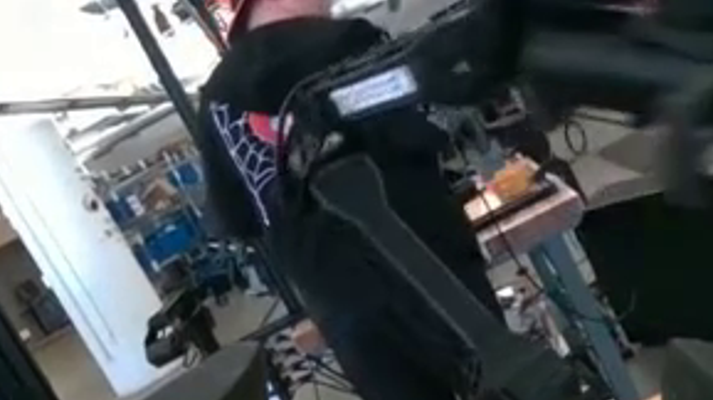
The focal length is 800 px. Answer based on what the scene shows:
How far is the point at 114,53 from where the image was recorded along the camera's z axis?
4989 millimetres

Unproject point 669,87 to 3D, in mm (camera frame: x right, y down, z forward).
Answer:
(159, -57, 398)

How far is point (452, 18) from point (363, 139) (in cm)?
21.3

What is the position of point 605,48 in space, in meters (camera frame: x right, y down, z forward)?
(0.135, -0.082, 0.425)

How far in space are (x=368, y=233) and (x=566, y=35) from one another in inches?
10.66

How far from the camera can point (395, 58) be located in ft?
1.842

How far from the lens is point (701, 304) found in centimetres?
238.6

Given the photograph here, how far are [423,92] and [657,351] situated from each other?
220.6 cm

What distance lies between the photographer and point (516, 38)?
0.463 m

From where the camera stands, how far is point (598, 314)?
2.040 m

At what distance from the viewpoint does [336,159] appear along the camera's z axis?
67.2 centimetres

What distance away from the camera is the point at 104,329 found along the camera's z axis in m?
4.732

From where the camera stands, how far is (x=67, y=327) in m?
5.055

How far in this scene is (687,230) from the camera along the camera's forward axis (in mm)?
2341

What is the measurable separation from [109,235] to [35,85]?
0.971 meters

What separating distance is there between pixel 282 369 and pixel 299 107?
4.726 feet

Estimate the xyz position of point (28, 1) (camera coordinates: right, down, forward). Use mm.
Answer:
(-1803, -1094, 4544)
